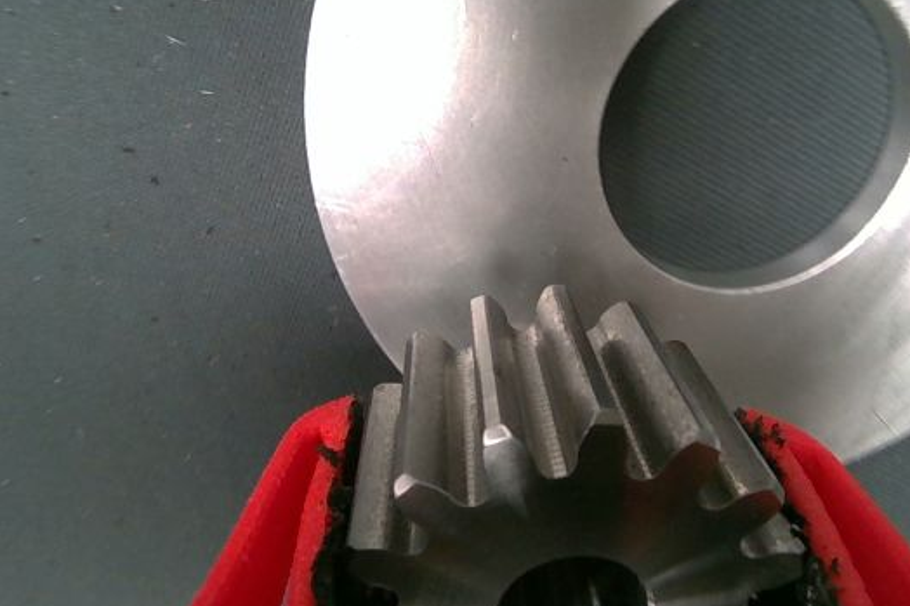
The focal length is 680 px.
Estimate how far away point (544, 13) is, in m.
0.096
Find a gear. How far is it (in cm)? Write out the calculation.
Location: (565, 509)
Edges: (358, 480), (775, 480)
Span in the image = 775 - 358 = 417 px
Physical span: about 4.4 cm
Depth = focal length * physical span / span in the image = 680 * 4.4 / 417 = 7.2 cm
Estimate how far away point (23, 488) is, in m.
0.129
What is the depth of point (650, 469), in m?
0.068
